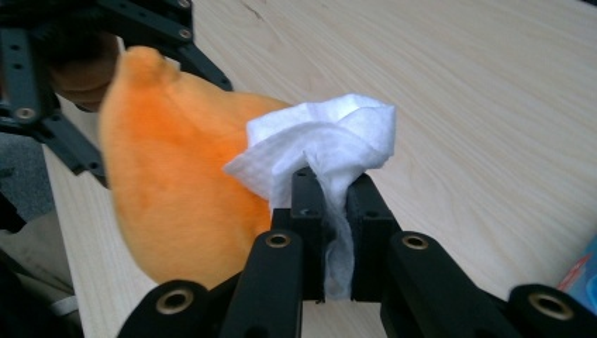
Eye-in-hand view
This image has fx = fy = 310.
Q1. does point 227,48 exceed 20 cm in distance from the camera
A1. Yes.

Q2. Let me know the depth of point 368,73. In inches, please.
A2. 12.3 in.

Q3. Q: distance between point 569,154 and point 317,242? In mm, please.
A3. 276 mm.

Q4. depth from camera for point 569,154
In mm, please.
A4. 245 mm.

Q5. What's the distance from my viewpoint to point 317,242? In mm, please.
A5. 73 mm.

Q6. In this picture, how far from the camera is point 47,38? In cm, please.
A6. 15.0 cm.

